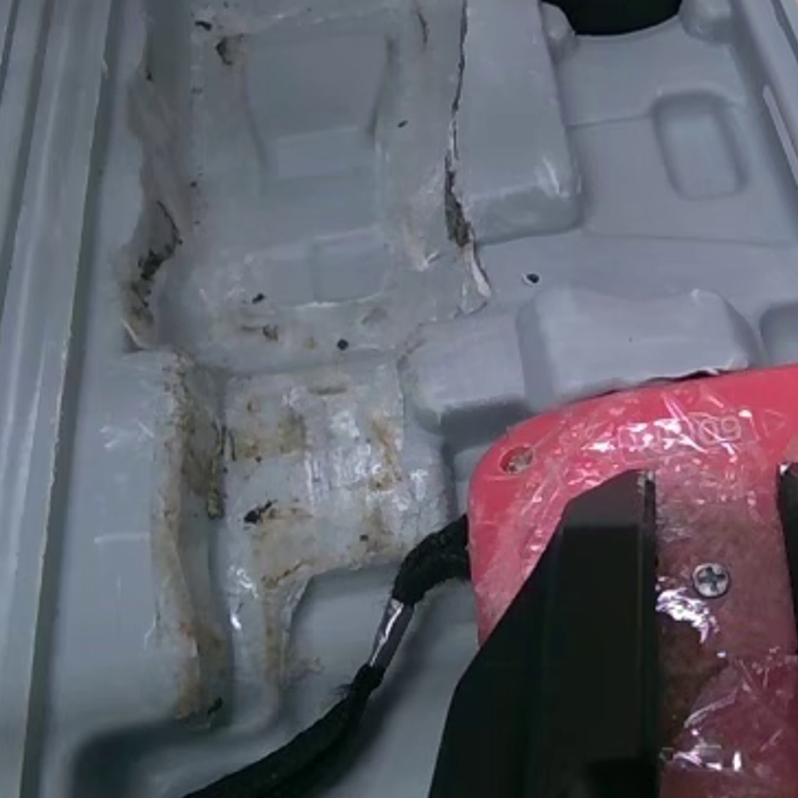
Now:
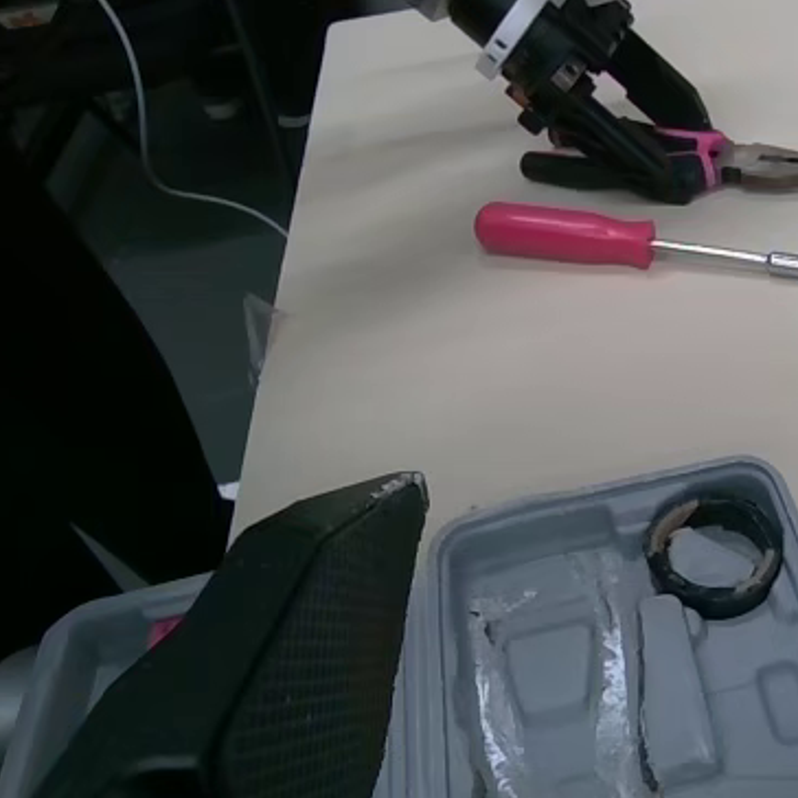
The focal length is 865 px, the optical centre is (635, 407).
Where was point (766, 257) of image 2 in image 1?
out of view
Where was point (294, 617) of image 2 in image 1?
on the gripper
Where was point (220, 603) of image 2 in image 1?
on the gripper
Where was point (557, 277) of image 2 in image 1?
out of view
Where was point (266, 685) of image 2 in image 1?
on the gripper
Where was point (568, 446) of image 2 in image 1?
out of view
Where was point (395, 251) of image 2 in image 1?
out of view
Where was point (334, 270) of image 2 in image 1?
out of view
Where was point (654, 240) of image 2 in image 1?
out of view
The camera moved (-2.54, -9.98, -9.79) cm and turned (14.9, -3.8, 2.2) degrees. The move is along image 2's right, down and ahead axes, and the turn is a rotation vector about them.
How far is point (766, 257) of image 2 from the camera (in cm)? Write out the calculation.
In image 1: out of view, so can't triangulate
Depth by eye ≈ 41.8 cm
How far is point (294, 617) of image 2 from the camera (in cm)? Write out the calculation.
In image 1: it moves with the camera, so can't triangulate
Depth by eye ≈ 6.6 cm
